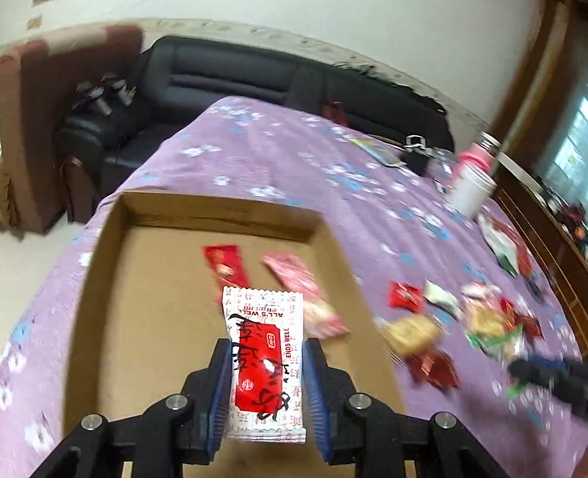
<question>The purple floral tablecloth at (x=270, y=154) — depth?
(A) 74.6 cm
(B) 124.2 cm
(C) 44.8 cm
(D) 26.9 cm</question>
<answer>C</answer>
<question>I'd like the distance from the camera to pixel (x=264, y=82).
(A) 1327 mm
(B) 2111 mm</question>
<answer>A</answer>
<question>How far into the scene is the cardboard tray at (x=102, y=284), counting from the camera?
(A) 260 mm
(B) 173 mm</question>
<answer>B</answer>
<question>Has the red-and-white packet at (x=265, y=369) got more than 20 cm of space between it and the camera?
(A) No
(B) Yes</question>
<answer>A</answer>
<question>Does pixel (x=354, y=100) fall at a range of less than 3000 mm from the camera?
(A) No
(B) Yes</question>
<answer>B</answer>
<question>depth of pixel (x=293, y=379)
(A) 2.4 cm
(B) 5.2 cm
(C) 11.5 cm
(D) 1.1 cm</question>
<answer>C</answer>
